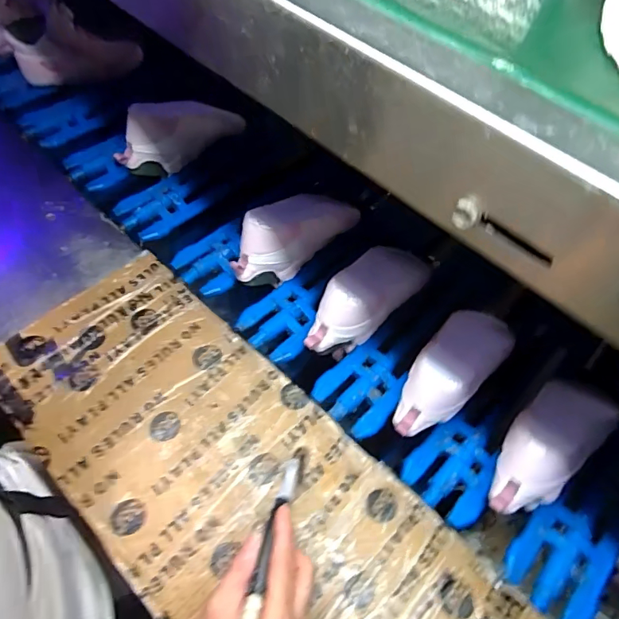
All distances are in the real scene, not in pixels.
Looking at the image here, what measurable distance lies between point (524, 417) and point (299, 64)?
1.337ft

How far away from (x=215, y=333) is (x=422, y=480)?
29.6cm

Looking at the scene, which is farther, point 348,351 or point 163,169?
point 163,169

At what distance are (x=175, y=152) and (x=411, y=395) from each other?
519mm

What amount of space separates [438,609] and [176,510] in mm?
267

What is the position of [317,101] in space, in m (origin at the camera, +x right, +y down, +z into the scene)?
(0.005, -0.135, 0.311)

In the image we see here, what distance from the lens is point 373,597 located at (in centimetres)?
44.7

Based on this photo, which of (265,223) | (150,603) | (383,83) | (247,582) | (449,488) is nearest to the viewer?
(383,83)

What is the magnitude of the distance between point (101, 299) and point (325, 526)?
37.9 centimetres

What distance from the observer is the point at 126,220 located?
0.717 metres

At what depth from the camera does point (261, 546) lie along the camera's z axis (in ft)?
1.315

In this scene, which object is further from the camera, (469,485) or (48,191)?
(48,191)

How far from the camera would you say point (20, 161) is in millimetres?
781

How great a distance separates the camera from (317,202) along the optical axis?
2.295 feet

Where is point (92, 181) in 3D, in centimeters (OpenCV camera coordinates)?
(-34.3, -20.2, 75.8)

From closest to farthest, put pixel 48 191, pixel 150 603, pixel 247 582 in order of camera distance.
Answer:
1. pixel 247 582
2. pixel 150 603
3. pixel 48 191

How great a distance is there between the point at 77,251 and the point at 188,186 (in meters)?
0.202

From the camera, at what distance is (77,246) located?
0.654 m

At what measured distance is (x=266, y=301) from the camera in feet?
2.151

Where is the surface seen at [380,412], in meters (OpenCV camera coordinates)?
(0.086, 0.125, 0.582)

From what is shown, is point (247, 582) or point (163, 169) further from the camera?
point (163, 169)

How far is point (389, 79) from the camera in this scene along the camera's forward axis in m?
0.260

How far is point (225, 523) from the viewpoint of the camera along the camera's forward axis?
1.550 ft
